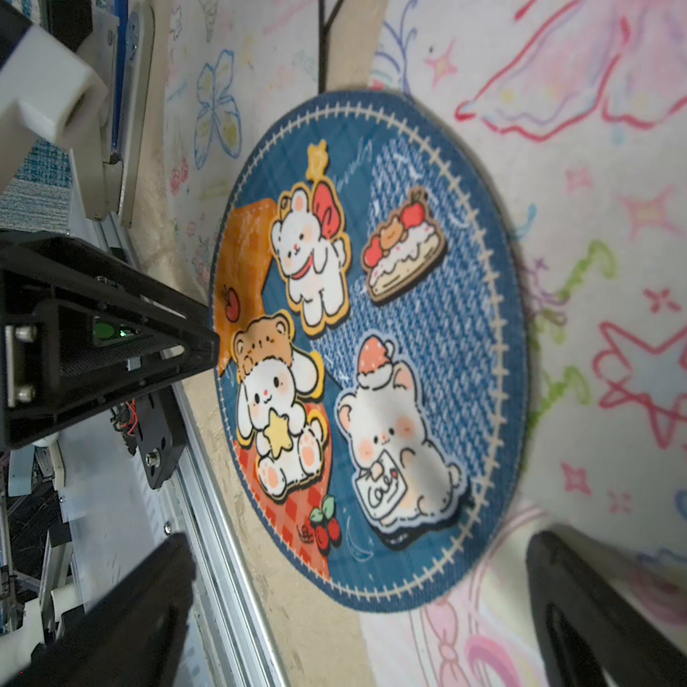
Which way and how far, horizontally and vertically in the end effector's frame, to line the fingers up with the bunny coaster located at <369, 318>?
right 0.2 centimeters and up 3.3 centimeters

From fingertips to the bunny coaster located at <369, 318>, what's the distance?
about 7.3 centimeters

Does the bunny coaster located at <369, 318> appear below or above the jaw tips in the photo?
above

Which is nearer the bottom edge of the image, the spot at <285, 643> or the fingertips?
the spot at <285, 643>

